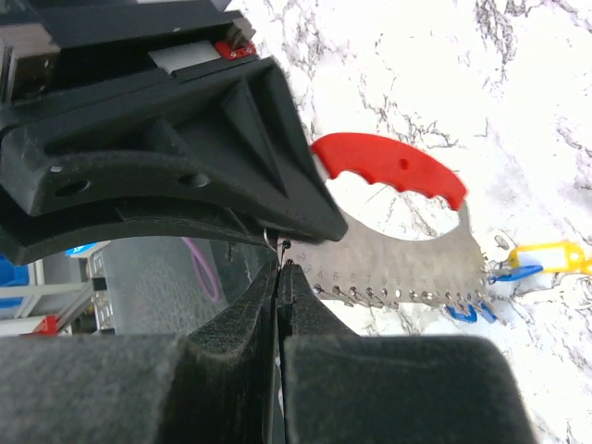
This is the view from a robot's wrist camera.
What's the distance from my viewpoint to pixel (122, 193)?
About 3.9 inches
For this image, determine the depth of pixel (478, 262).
About 9.0 inches
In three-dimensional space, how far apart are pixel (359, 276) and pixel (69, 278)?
About 88.6 inches
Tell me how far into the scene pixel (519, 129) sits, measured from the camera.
About 11.4 inches
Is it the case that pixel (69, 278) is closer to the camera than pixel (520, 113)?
No
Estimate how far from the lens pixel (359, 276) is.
About 6.8 inches
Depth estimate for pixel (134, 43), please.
About 3.9 inches
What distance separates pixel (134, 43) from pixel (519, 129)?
About 11.6 inches
